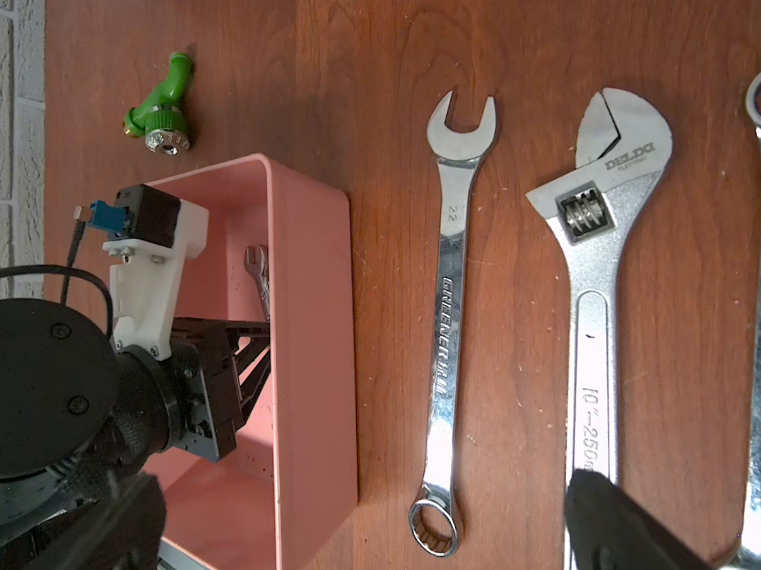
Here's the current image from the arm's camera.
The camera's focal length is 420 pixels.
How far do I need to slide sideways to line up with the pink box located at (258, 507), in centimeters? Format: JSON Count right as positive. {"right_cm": -8.6}
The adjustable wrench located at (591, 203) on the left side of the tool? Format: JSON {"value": false}
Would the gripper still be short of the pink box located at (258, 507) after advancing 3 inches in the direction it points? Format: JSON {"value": true}
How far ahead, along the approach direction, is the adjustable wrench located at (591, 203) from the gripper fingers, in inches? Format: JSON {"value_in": 5.2}
